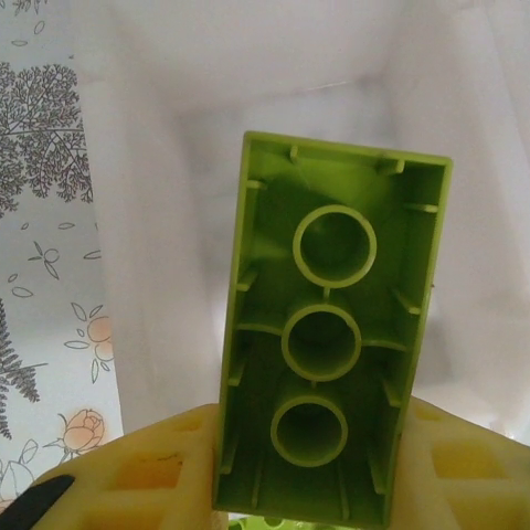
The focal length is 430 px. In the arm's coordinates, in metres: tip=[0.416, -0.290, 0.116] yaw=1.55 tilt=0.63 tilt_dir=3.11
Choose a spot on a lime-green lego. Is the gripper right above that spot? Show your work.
Lime-green lego: at (332, 453)
Going straight down, the gripper lands at: (304, 423)
Offset right in the image ≈ 0.004 m
Offset up in the image ≈ -0.003 m
Image right, in the arm's axes = (cos(yaw), sin(yaw)) = (cos(1.55), sin(1.55)) = (0.021, 1.000)
Image up, in the arm's axes = (-sin(yaw), cos(yaw)) = (-1.000, 0.021)
Move = offset right * image right + offset up * image up = 0.004 * (0.021, 1.000) + (-0.003) * (-1.000, 0.021) = (0.003, 0.004) m
Goal = tip + move = (0.416, -0.290) + (0.003, 0.004) = (0.419, -0.286) m
Length of the move = sqrt(0.003^2 + 0.004^2) = 0.005 m
Lined up (within 0.02 m)? 0.005 < 0.02, so yes
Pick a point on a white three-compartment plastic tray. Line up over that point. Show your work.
White three-compartment plastic tray: at (519, 88)
Going straight down, the gripper lands at: (304, 423)
Offset right in the image ≈ 0.061 m
Offset up in the image ≈ 0.086 m
Image right, in the arm's axes = (cos(yaw), sin(yaw)) = (cos(1.55), sin(1.55)) = (0.021, 1.000)
Image up, in the arm's axes = (-sin(yaw), cos(yaw)) = (-1.000, 0.021)
Move = offset right * image right + offset up * image up = 0.061 * (0.021, 1.000) + 0.086 * (-1.000, 0.021) = (-0.085, 0.063) m
Goal = tip + move = (0.416, -0.290) + (-0.085, 0.063) = (0.331, -0.227) m
Length of the move = sqrt((-0.085)^2 + 0.063^2) = 0.106 m
Lined up to begin with (within 0.02 m)? 0.106 >= 0.02, so no
